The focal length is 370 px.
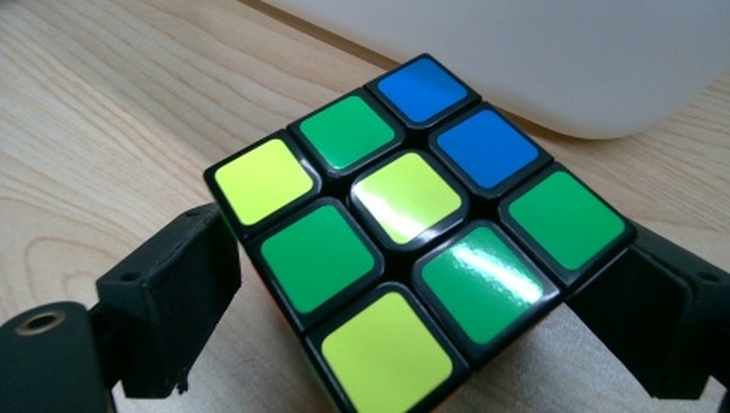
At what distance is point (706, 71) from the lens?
0.100 metres

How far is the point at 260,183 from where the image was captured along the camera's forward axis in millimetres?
71

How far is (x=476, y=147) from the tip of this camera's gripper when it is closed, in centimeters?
4.6

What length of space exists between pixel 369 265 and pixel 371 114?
32 millimetres

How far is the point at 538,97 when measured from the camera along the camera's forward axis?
12.1 cm

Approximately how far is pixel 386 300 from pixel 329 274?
0.010 m

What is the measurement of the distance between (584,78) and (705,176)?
6.7 centimetres

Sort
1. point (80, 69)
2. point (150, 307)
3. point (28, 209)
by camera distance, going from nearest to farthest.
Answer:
point (150, 307) → point (28, 209) → point (80, 69)

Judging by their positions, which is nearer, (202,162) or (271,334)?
(271,334)

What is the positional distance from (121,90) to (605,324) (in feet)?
0.633

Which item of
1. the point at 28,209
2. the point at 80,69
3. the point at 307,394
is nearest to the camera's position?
the point at 307,394

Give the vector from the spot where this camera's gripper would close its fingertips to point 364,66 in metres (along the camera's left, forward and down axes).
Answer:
(0.009, 0.051, -0.070)

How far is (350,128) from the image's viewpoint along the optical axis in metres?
0.076

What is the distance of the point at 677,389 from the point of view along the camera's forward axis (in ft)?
0.215

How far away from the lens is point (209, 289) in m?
0.080

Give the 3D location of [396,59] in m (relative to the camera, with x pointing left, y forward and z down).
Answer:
(-0.013, 0.147, -0.058)

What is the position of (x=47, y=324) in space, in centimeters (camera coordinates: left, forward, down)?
(5.1, 6.0, 1.9)

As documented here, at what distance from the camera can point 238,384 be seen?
10.5 cm

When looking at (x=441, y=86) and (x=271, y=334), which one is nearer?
(x=441, y=86)

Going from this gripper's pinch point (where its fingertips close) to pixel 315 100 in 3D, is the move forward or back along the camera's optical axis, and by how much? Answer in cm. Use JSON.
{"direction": "forward", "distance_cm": 4.2}

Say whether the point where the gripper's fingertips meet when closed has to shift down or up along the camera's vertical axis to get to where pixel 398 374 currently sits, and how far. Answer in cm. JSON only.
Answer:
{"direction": "down", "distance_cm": 1.7}

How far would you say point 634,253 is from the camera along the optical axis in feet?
0.226

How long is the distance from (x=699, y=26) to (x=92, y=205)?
187mm

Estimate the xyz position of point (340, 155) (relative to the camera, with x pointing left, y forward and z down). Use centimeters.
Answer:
(0.5, 7.3, -1.0)

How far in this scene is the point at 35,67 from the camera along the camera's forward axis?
0.560ft

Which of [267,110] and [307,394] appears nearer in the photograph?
[307,394]

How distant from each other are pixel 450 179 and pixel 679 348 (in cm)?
4.8
